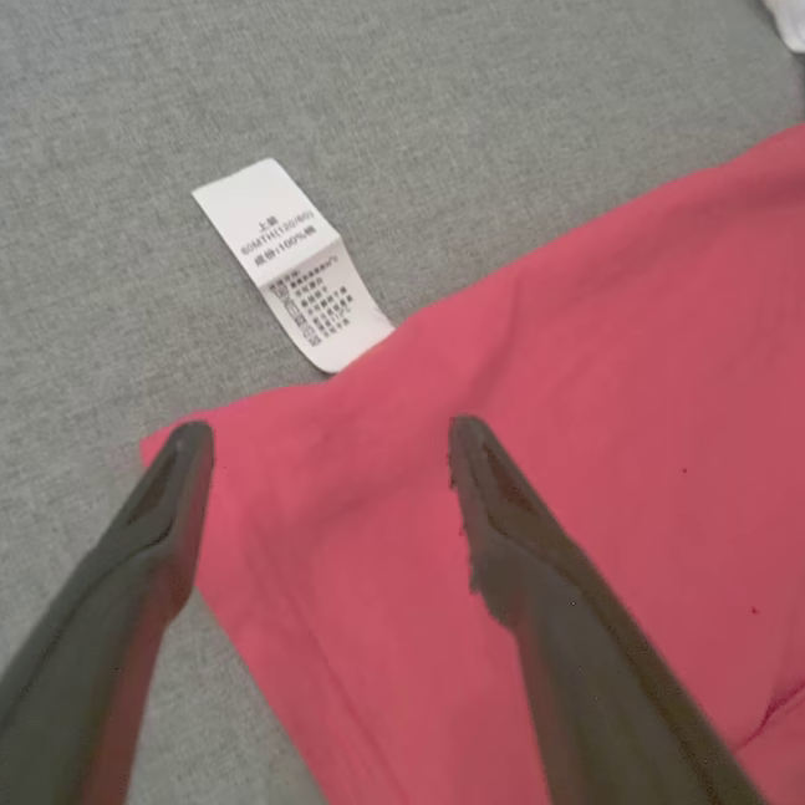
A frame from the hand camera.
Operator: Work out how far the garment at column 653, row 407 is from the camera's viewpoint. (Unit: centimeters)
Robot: 17.4 cm
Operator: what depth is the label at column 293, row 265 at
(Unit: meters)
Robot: 0.157 m
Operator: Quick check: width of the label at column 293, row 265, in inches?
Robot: 1.0 in
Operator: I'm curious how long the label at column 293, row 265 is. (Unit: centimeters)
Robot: 6.0 cm
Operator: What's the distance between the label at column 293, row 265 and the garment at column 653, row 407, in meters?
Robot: 0.111 m
